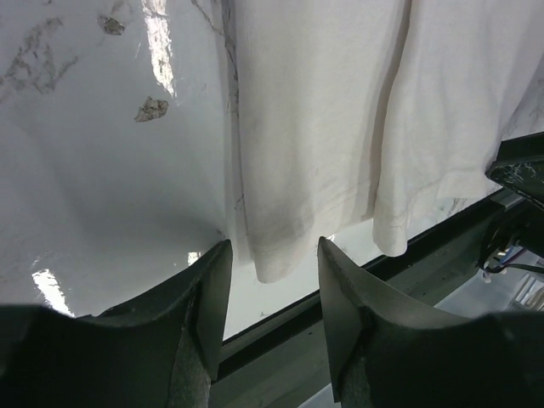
From where the picture was taken, the spot at pixel column 371, row 299 is about 8 centimetres away.
The distance between the lens and the spot at pixel column 501, row 223 is 38 centimetres.
Between the spot at pixel column 125, row 173 and the spot at pixel column 255, row 139, the object deeper in the scene is the spot at pixel column 255, row 139.
As for the spot at pixel column 64, row 381 and the spot at pixel column 371, row 130, the farther away is the spot at pixel column 371, row 130.
